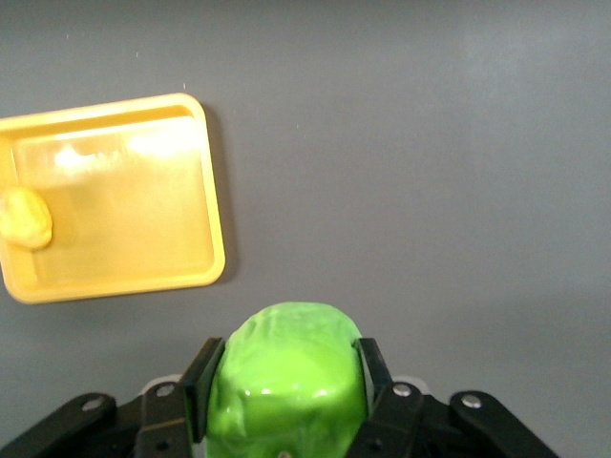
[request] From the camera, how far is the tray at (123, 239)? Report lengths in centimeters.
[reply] 55.0
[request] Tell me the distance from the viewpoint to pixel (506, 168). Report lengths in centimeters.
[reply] 51.4
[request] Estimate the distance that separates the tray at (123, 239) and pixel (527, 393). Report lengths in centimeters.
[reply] 64.3
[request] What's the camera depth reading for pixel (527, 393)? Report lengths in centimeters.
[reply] 54.1
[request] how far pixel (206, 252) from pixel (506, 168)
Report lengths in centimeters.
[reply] 44.5
